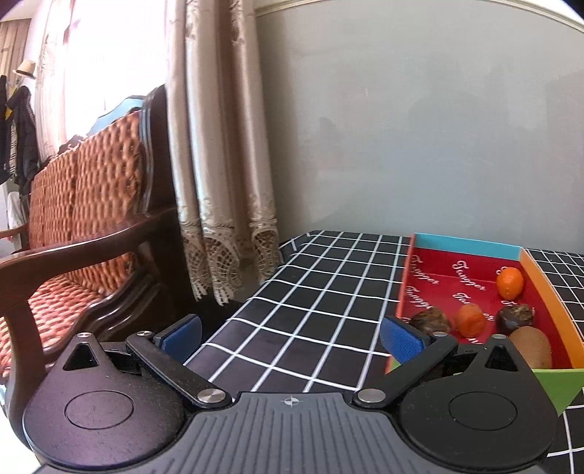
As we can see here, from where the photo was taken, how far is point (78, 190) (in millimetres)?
722

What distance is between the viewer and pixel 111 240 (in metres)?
0.42

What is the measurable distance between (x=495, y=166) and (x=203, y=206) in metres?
0.57

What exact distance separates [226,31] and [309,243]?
0.47 metres

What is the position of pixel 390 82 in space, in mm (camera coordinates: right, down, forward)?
(189, -327, 427)

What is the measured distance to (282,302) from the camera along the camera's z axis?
0.32m

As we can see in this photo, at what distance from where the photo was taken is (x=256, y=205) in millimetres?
550

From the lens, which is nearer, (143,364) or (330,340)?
(143,364)

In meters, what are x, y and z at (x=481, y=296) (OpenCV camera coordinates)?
(0.235, 0.056, 0.275)

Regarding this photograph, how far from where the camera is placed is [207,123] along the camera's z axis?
0.45 metres

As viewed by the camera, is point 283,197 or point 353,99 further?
point 283,197

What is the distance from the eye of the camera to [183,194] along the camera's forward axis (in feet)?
1.63

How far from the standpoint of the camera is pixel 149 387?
0.06m

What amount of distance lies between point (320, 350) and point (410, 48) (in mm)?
543

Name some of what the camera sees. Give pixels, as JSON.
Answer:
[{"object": "kiwi", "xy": [529, 346]}, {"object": "box", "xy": [540, 284]}]

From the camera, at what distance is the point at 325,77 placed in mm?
474

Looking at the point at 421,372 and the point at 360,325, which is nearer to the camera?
the point at 421,372

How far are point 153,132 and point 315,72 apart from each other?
385mm
